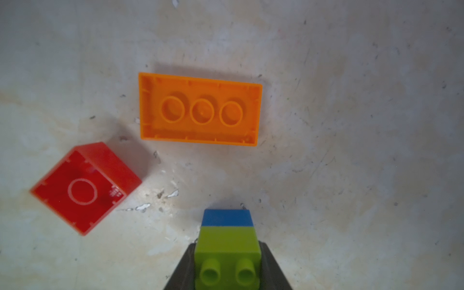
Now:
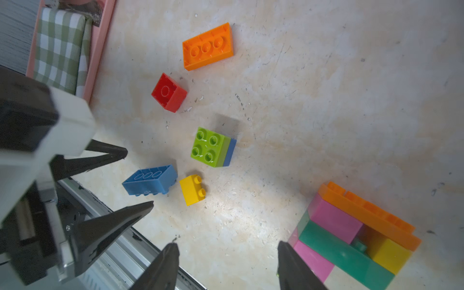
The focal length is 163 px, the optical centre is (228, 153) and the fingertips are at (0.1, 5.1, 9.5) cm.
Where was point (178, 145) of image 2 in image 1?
[111, 267]
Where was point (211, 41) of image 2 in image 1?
[214, 100]
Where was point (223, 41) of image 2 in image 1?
[242, 115]
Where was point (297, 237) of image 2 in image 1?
out of view
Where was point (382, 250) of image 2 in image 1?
out of view
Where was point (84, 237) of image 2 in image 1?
out of view
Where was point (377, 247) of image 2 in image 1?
out of view
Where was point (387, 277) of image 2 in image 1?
out of view
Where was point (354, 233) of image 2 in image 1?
out of view
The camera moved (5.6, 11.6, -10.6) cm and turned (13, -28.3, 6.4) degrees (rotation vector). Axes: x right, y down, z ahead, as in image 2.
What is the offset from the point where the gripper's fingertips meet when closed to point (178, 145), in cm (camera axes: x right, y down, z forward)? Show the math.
Same point in image 1: (111, 267)
Lens distortion: small
Without the rotation = (111, 267) rotated by (-13, 28.3, -6.4) degrees = (210, 311)
Parallax in y = 311 - 145 = 166 px
Pixels from centre = 311 - 153 = 158 px
Depth = (focal length * move down - pixels from centre * move ahead) / parallax = (163 * 11.6 - 158 * (-10.6)) / 166 = (1890.8 - (-1674.8)) / 166 = 3565.6 / 166 = 21.5 cm
Right of the camera = (x - centre x) * depth / focal length = (178 - 228) * 21.5 / 163 = -6.6 cm
Down from the camera = (y - centre y) * depth / focal length = (145 - 153) * 21.5 / 163 = -1.1 cm
Offset = (right, down, depth) - fingertips = (-6.6, -1.1, 21.5) - (0.1, 5.1, 9.5) = (-6.7, -6.2, 12.0) cm
Is that point where the fingertips would close? no
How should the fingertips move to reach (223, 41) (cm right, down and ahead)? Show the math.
Same point in image 1: (242, 115)
Lens distortion: small
Without the rotation = (242, 115) rotated by (-13, 28.3, -6.4) degrees = (330, 143)
Parallax in x = 330 - 223 = 107 px
Pixels from centre = 330 - 228 = 102 px
Depth = (focal length * move right - pixels from centre * move ahead) / parallax = (163 * 5.6 - 102 * (-10.6)) / 107 = (912.8 - (-1081.2)) / 107 = 1994 / 107 = 18.6 cm
Right of the camera: about -0.6 cm
Down from the camera: about -11.9 cm
Offset = (right, down, depth) - fingertips = (-0.6, -11.9, 18.6) - (0.1, 5.1, 9.5) = (-0.7, -17.0, 9.1) cm
Is that point where the fingertips would close? no
